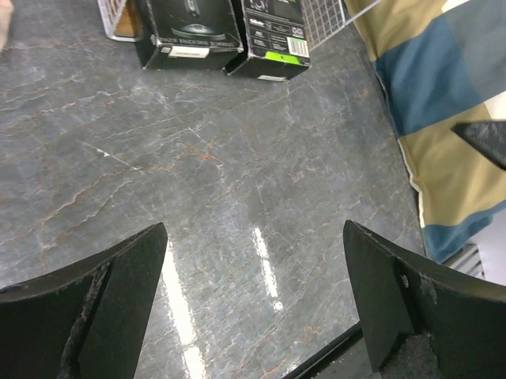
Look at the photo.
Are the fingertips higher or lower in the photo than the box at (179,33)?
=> lower
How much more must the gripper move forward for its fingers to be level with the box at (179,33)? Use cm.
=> 22.6 cm
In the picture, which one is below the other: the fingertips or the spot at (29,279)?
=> the spot at (29,279)
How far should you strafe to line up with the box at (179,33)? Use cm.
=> 7.3 cm to the left
